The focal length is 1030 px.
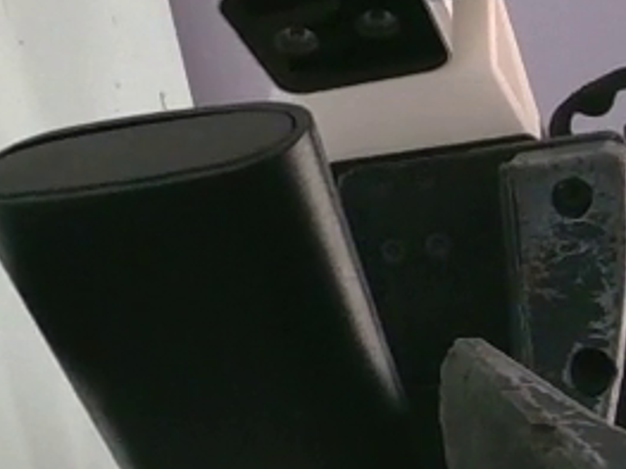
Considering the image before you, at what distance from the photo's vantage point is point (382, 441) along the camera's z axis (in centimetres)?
12.0

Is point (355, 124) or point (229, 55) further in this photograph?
point (229, 55)

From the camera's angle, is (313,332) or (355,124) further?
(355,124)

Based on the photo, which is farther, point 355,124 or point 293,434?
point 355,124

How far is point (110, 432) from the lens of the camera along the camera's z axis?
122 mm

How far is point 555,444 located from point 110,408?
5.0 centimetres

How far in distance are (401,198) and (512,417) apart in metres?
0.112

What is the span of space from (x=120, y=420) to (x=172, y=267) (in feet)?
0.083

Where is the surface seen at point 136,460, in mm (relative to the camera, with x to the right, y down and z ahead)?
(-22, 28, 124)

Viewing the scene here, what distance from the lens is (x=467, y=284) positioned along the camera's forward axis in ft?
0.726

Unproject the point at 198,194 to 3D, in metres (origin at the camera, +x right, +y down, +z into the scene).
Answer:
(-0.011, -0.004, 0.100)

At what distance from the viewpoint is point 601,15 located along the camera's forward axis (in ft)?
2.652

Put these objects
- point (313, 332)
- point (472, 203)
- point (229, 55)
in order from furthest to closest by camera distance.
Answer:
point (229, 55)
point (472, 203)
point (313, 332)

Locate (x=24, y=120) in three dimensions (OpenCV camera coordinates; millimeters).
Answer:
(-178, -70, 616)

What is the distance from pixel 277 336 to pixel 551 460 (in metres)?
0.030

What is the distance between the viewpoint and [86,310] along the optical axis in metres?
0.109

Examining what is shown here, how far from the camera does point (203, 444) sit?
0.119 m

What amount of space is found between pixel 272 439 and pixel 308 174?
3.3 cm

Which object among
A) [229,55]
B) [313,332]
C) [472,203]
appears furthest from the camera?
[229,55]

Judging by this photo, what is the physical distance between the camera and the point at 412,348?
0.746 ft

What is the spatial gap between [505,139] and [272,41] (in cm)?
5.6

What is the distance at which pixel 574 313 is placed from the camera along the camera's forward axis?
19.8 centimetres

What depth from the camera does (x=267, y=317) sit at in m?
0.108
